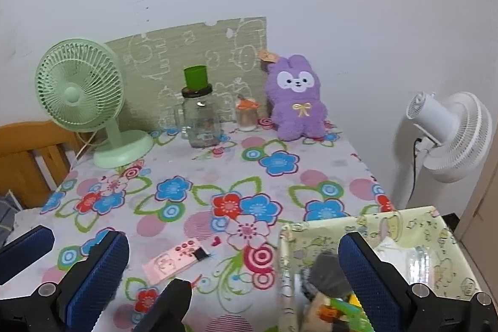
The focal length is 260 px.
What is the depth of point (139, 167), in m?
0.574
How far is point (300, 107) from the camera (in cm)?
57.5
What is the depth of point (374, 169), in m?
0.835
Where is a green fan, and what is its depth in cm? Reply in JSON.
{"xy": [80, 75], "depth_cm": 42.8}
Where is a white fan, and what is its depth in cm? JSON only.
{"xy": [452, 121], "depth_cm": 53.2}
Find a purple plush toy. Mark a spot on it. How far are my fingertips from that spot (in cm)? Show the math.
Where the fingertips would meet: at (235, 232), depth ≈ 12.9 cm
Purple plush toy: at (292, 85), depth ≈ 58.4 cm
Ahead = object depth - fingertip depth = 58.4 - 12.9 = 45.5 cm
Right of the fingertips ≈ 13.9 cm
Down from the fingertips ≈ -21.3 cm
Straight-line distance = √(ahead² + right² + down²) = √(45.5² + 13.9² + (-21.3)²) = 52.1 cm
